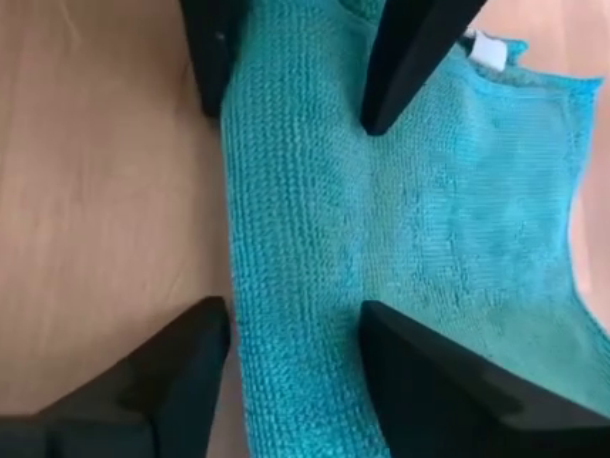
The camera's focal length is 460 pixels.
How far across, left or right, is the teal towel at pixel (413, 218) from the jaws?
right 1.3 inches
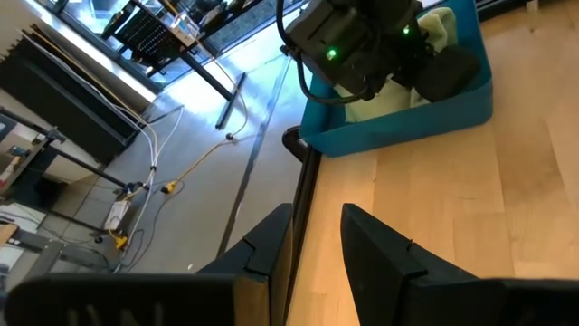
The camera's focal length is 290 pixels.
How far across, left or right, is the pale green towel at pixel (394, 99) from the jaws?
right 5.2 inches
